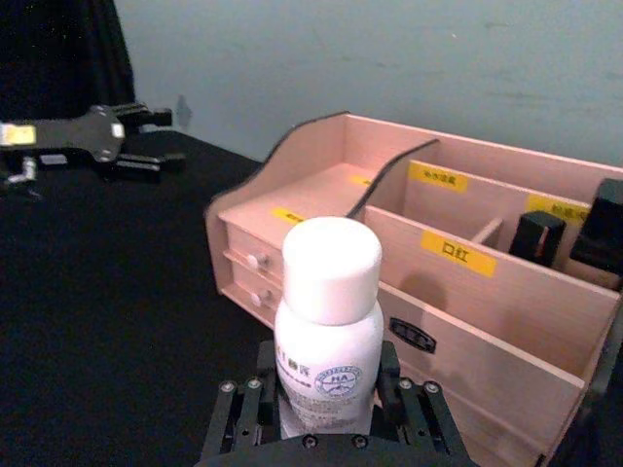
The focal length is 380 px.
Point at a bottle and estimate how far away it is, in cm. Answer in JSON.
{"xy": [329, 316], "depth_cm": 11.9}
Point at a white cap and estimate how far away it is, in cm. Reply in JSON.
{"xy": [332, 253], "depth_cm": 11.6}
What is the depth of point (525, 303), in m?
0.23
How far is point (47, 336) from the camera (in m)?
0.32
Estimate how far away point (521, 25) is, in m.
0.34
